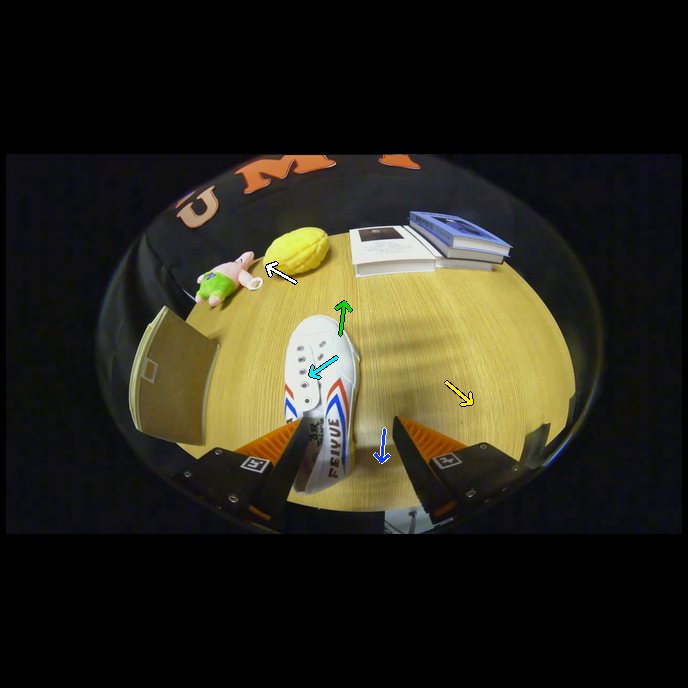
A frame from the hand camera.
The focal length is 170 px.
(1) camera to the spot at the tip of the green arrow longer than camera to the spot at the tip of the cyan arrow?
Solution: yes
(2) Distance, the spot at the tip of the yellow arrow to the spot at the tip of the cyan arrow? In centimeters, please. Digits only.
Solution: 19.2
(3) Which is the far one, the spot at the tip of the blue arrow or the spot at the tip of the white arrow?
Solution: spot at the tip of the white arrow
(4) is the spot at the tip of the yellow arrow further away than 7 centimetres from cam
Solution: yes
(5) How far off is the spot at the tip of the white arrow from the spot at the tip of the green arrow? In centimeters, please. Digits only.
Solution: 21.1
